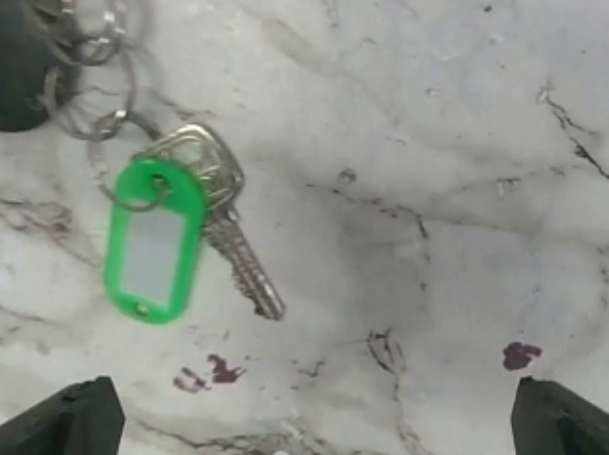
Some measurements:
will need to grip the bright green plastic-headed key, how wide is it
I'd put it at 0.024 m.
Distance of the bright green plastic-headed key from the lens?
Approximately 0.192 m.
